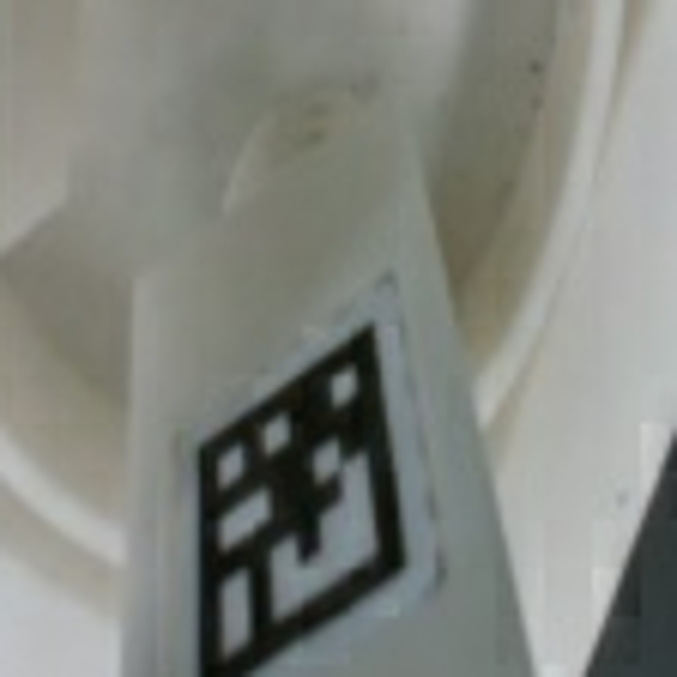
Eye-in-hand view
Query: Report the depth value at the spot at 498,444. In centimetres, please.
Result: Around 13.5 cm.
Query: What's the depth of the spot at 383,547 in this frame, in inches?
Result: Somewhere near 3.3 in.
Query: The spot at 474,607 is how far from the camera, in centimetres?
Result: 7.8 cm, roughly.
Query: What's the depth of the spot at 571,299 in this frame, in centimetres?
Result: Estimated at 12.8 cm.
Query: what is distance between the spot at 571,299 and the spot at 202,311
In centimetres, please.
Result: About 5.0 cm apart.
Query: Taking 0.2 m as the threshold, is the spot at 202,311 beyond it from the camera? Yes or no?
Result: no
